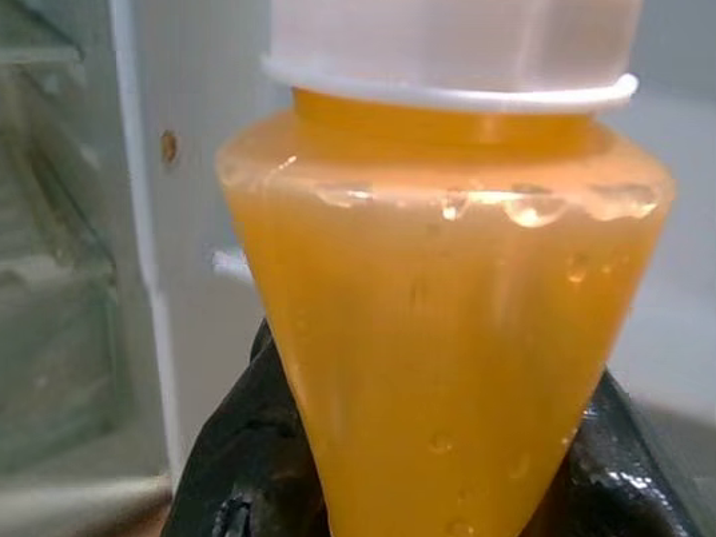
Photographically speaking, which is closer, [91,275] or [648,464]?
[648,464]

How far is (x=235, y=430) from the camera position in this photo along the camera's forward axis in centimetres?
6.0

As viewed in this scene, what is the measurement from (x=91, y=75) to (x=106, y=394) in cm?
34.5

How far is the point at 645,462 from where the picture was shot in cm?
5.6

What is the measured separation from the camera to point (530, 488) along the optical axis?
0.058 metres

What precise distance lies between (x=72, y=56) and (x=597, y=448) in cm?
42.7

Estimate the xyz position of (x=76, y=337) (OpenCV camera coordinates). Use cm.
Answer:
(-26.5, 6.5, 50.4)

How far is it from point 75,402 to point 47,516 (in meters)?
0.108

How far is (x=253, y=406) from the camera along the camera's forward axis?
6.2cm

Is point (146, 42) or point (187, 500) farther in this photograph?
point (146, 42)

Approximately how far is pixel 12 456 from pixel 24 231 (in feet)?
0.779

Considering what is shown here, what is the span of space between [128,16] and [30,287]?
26.3 cm

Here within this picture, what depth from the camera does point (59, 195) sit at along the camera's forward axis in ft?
1.724

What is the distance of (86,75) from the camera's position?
370 mm

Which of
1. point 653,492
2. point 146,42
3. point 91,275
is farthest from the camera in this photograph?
point 91,275

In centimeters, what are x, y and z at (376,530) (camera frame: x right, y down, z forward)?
(0.2, 2.9, 5.7)

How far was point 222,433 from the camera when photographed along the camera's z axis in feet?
0.198

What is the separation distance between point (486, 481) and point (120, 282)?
0.473 metres

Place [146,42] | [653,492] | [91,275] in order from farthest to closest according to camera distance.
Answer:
[91,275], [146,42], [653,492]

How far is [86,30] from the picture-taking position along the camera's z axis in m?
0.344

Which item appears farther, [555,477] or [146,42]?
[146,42]

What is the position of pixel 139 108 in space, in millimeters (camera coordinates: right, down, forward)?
(-129, -94, 319)

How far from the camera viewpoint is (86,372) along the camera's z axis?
534mm
